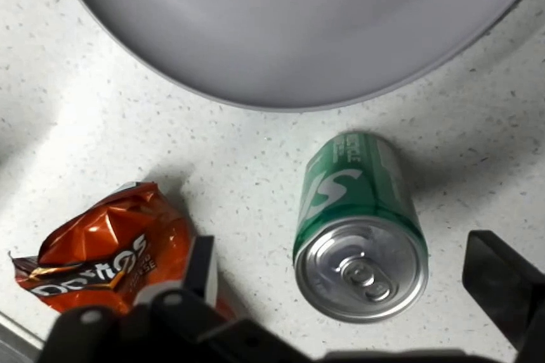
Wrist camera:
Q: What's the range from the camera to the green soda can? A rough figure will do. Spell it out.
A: eighteen centimetres
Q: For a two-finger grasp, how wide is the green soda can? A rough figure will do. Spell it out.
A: five centimetres
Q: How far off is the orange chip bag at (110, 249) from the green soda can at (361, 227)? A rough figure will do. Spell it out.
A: sixteen centimetres
